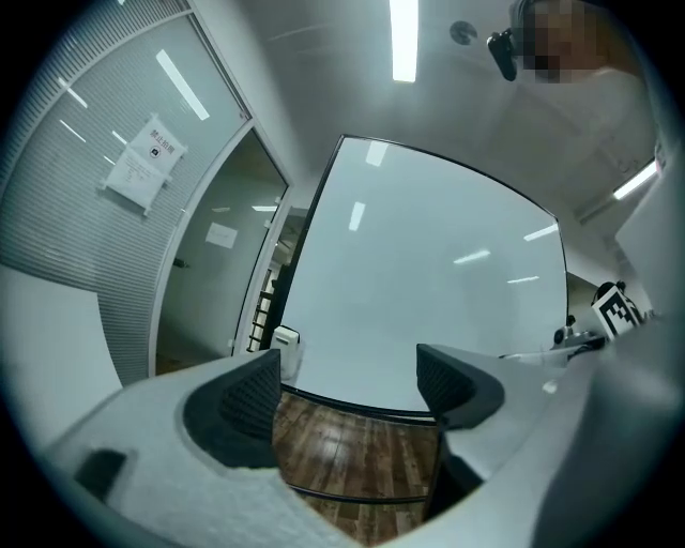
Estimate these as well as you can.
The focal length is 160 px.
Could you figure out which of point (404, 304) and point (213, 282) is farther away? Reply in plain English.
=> That would be point (213, 282).
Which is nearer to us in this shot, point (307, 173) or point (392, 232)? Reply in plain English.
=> point (392, 232)
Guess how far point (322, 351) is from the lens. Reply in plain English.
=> It's about 0.380 meters away.
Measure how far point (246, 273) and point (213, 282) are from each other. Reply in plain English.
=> I'd say 0.395 meters.
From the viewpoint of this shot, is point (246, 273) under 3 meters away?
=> yes
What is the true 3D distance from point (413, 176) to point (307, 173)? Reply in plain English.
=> About 1.983 meters, straight-line.
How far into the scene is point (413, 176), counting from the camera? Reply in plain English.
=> The camera is 0.479 meters from point (413, 176).
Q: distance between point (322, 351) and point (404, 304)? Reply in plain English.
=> The distance is about 0.240 meters.
